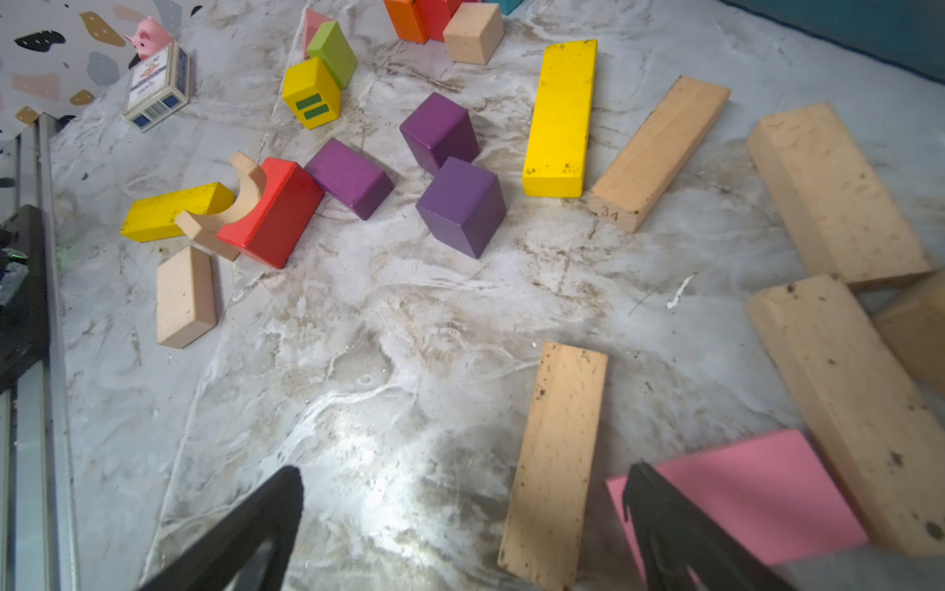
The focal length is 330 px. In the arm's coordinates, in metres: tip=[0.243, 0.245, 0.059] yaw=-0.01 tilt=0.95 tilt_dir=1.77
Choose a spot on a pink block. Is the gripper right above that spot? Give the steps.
Pink block: pixel (741, 491)
Going straight down, the gripper lands at: (497, 478)
Gap right in the picture: about 0.078 m
Gap up in the picture: about -0.002 m
Picture right, in the arm's axes = (cos(yaw), sin(yaw)) = (cos(-0.01), sin(-0.01)) = (1.000, -0.010)
Picture up, in the arm's axes = (-sin(yaw), cos(yaw)) = (0.010, 1.000)
Move = gap right * picture right + gap up * picture up = 0.078 * (1.000, -0.010) + (-0.002) * (0.010, 1.000) = (0.078, -0.003) m
Target = tip + move = (0.243, 0.245) + (0.078, -0.003) = (0.321, 0.242) m
Distance to move = sqrt(0.078^2 + (-0.003)^2) = 0.078 m
Lined up (within 0.02 m)? 0.078 >= 0.02, so no
